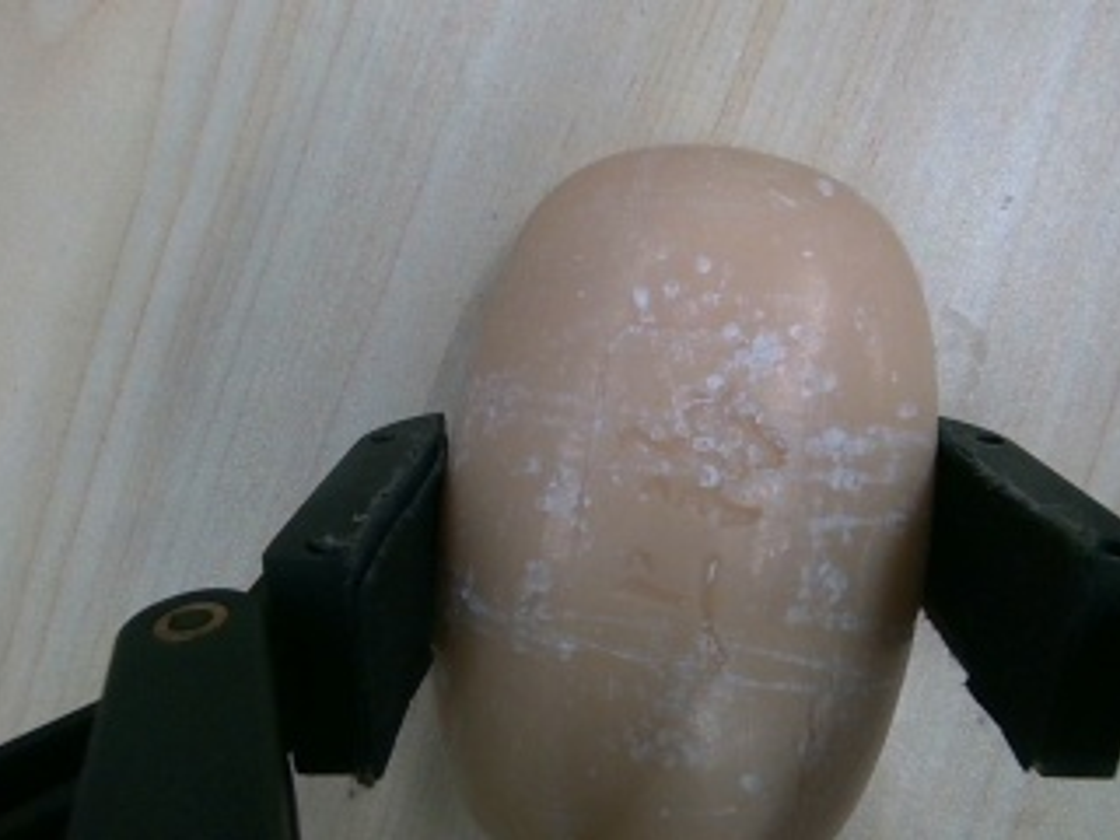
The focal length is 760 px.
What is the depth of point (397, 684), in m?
0.076
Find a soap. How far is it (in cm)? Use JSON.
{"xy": [694, 432], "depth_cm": 7.2}
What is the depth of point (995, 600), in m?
0.077
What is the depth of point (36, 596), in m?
0.110
